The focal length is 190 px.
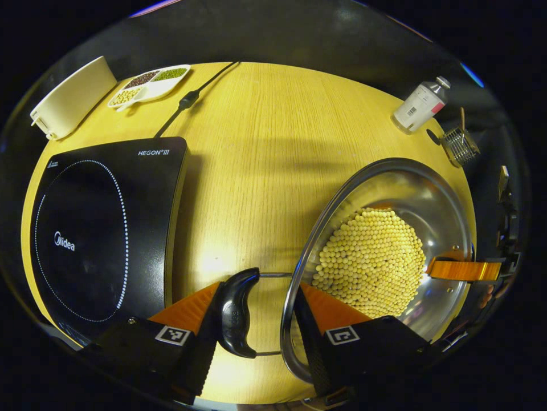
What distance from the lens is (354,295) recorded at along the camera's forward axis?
15.9cm

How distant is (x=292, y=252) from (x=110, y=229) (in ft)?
0.554

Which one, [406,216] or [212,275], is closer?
[212,275]

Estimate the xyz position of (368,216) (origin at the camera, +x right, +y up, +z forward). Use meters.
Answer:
(0.108, -0.013, 0.185)

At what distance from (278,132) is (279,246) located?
15.3 cm

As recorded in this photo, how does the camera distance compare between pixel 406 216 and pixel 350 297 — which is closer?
pixel 350 297

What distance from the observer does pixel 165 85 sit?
202mm

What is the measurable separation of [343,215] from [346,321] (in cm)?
12.2

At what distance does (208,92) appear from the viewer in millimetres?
222

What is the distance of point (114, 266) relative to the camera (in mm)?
98

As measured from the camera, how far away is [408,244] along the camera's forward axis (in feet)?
0.595

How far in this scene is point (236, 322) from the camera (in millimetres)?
96

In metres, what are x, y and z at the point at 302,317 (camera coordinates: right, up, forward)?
(0.019, -0.077, 0.091)

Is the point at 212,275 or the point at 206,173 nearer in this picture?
the point at 212,275

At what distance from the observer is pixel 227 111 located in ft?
0.697

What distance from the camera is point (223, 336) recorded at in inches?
3.44

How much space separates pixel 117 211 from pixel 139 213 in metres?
0.026
